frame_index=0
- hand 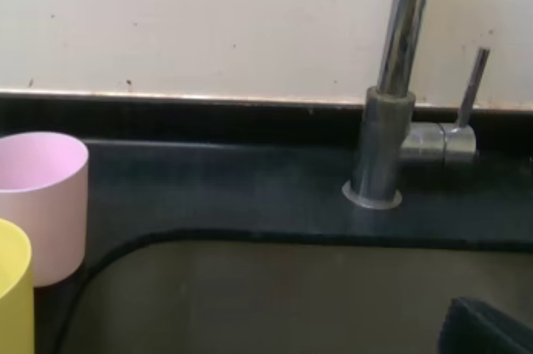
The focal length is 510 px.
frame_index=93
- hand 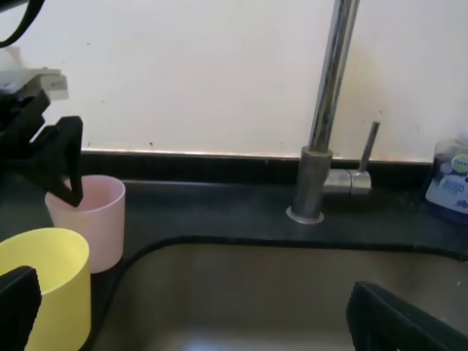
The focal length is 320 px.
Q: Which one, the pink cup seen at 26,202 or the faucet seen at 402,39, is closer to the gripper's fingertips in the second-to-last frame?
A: pink cup
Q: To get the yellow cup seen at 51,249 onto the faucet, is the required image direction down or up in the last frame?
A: up
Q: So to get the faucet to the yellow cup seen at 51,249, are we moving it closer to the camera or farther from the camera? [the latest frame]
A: closer
